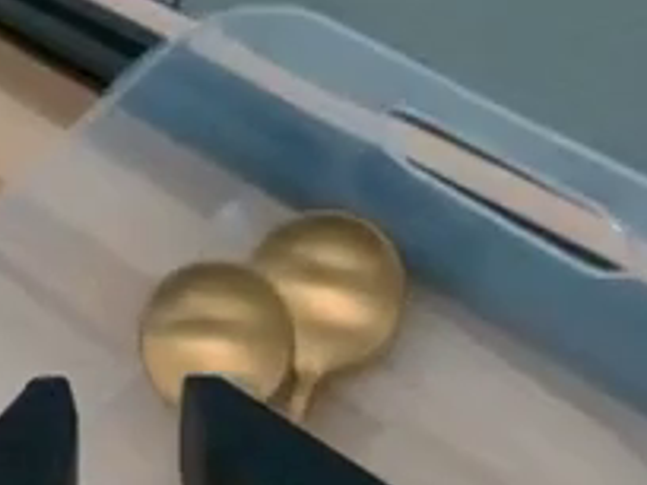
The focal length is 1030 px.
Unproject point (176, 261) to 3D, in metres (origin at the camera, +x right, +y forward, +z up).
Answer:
(-0.042, 0.292, -0.005)

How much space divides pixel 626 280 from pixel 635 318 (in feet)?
0.047

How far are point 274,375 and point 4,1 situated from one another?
16.8 cm

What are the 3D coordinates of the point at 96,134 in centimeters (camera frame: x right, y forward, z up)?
(-7.0, 31.9, 3.4)

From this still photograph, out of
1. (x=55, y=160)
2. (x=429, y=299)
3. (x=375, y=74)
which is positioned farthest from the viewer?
(x=55, y=160)

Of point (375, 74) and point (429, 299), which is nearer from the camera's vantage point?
point (375, 74)

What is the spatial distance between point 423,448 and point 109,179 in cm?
12.1

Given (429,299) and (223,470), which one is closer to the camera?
(223,470)

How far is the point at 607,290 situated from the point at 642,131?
1083 millimetres

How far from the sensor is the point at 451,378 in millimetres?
265

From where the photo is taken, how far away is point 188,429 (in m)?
0.102

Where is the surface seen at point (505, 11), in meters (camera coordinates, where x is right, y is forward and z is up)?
(0.215, 1.385, 0.288)

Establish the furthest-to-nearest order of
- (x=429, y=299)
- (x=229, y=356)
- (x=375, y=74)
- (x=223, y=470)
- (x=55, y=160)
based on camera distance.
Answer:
(x=55, y=160), (x=429, y=299), (x=229, y=356), (x=375, y=74), (x=223, y=470)

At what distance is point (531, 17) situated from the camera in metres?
1.374

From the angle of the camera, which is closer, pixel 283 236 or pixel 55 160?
pixel 283 236

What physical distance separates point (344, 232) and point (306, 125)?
0.031 m

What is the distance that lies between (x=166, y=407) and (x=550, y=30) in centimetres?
117.5

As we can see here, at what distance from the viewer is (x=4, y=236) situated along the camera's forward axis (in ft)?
0.990

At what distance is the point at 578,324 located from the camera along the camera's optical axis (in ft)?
0.831

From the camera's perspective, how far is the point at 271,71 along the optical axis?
0.236 meters

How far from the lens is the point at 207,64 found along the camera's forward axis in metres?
0.239

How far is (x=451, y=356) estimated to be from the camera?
0.268 metres

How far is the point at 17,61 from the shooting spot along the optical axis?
340 millimetres
